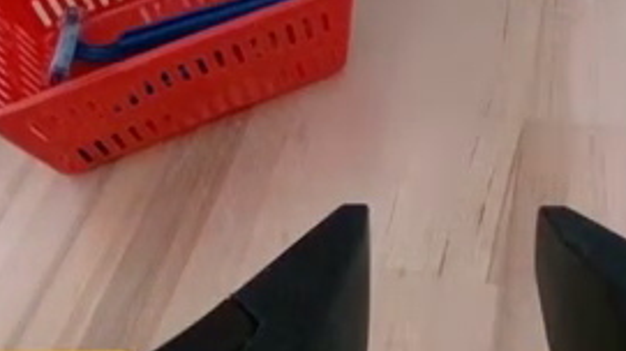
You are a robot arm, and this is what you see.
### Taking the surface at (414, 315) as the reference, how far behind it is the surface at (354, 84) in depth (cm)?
6.2 centimetres

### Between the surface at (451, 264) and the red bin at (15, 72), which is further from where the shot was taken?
the red bin at (15, 72)

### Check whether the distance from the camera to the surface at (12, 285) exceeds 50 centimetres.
no

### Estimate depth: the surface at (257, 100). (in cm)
31.5 centimetres

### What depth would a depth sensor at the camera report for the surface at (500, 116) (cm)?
29.2 centimetres

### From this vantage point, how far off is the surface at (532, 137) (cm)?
28.4 centimetres

